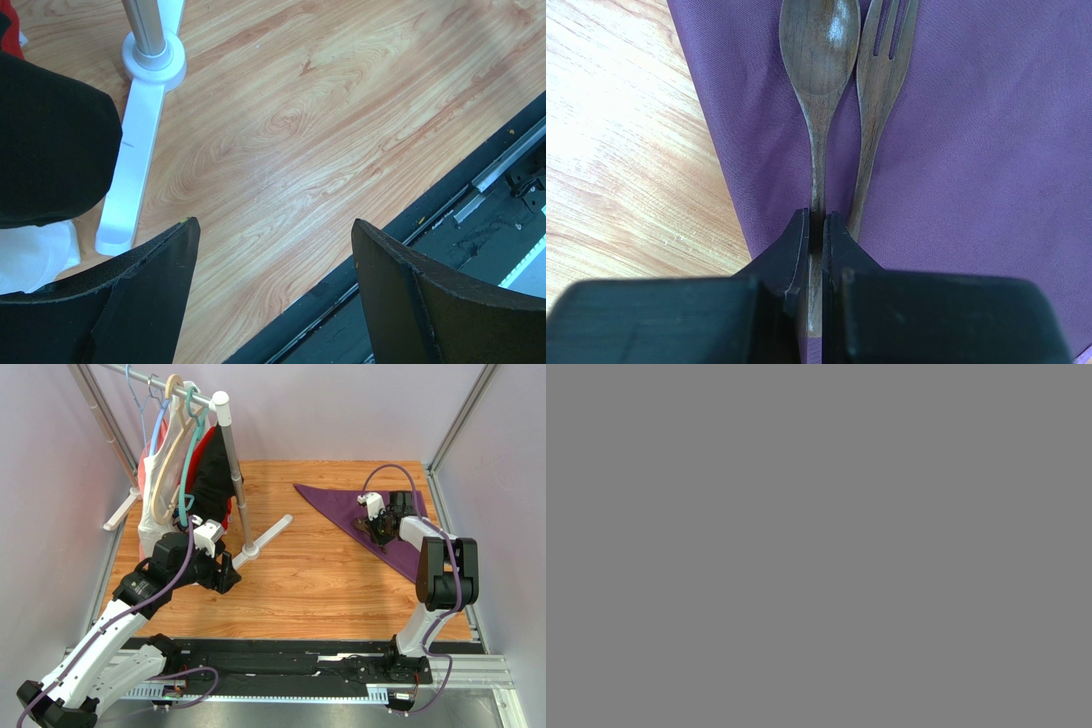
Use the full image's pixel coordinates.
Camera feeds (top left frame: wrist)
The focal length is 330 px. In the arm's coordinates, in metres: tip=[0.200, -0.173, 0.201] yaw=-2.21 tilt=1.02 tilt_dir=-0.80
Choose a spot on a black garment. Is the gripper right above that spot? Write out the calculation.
Black garment: pixel (16, 128)
Going straight down, the gripper lands at: (228, 226)
Error right in the image: about -0.095 m
Error up in the image: about 0.031 m
Image right, in the arm's axes = (cos(yaw), sin(yaw)) = (cos(-2.21), sin(-2.21)) = (-0.597, -0.803)
Image up, in the arm's axes = (-sin(yaw), cos(yaw)) = (0.803, -0.597)
Move = error right * image right + error up * image up = -0.095 * (-0.597, -0.803) + 0.031 * (0.803, -0.597) = (0.082, 0.058) m
Target = tip + move = (0.200, -0.173) + (0.082, 0.058) = (0.282, -0.115) m
Length of the move = sqrt(0.082^2 + 0.058^2) = 0.100 m
Lined up (within 0.02 m)? 0.100 >= 0.02, so no
